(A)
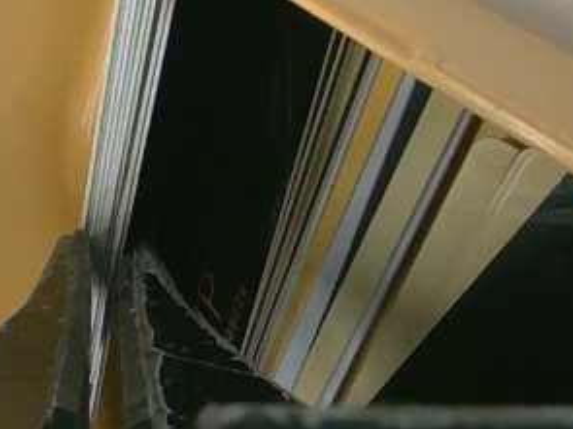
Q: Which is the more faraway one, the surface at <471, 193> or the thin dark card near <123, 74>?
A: the thin dark card near <123, 74>
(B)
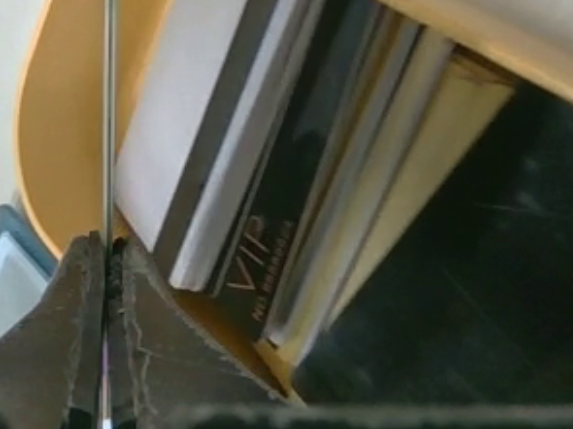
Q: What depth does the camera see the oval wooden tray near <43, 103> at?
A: about 23.4 centimetres
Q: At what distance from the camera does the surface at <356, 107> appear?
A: about 18.5 centimetres
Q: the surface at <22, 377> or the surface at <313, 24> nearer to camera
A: the surface at <22, 377>
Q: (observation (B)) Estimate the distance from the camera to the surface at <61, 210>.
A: about 23.6 centimetres
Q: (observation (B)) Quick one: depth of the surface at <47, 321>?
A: about 9.9 centimetres
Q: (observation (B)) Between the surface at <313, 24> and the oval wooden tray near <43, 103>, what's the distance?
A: about 8.9 centimetres
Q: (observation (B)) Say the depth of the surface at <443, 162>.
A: about 17.3 centimetres
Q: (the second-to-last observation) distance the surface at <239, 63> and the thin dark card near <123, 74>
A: about 2.4 centimetres
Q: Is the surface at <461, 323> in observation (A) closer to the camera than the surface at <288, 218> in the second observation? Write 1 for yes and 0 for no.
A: 1
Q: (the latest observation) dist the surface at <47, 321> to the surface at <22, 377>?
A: about 1.8 centimetres
